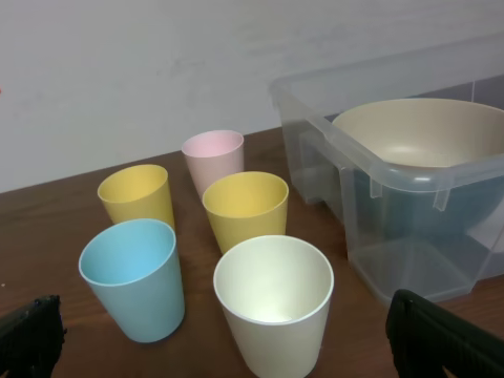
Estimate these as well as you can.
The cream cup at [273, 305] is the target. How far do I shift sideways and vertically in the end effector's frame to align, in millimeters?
47 mm right, 135 mm down
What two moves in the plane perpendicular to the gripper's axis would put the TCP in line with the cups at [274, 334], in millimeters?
34 mm right, 90 mm down
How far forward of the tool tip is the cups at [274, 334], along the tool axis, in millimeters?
about 70 mm
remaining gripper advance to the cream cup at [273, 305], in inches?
about 5.5 in
